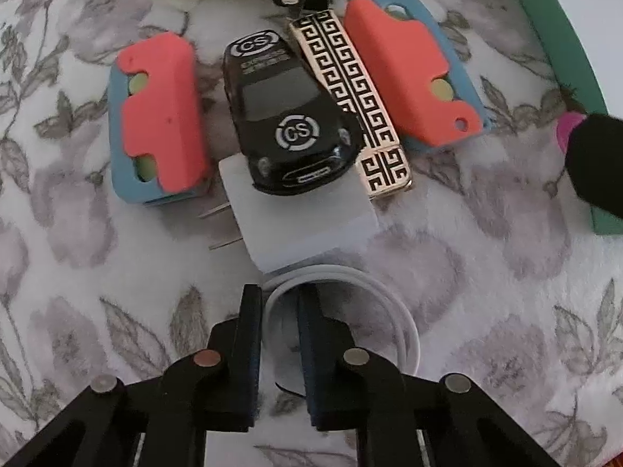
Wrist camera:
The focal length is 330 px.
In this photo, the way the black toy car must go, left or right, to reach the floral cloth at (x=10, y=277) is left.
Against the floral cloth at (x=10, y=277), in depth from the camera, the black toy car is closer.
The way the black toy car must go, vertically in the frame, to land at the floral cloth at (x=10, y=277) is down.
